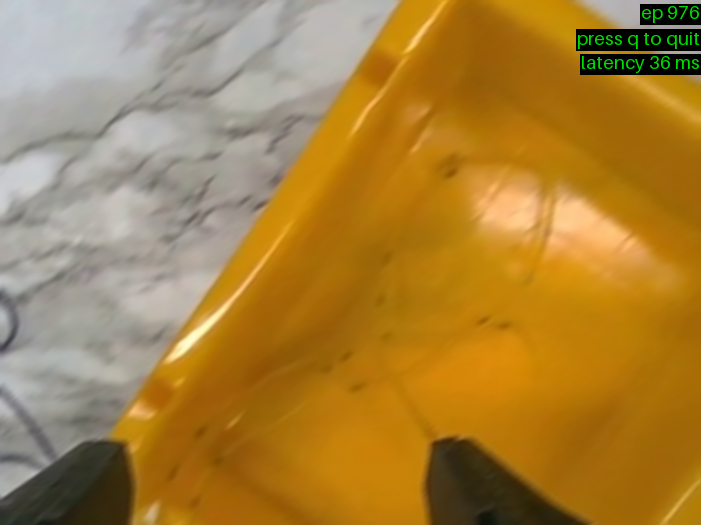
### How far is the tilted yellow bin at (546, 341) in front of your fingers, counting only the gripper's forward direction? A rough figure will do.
~86 millimetres.

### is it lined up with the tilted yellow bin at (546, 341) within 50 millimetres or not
No.

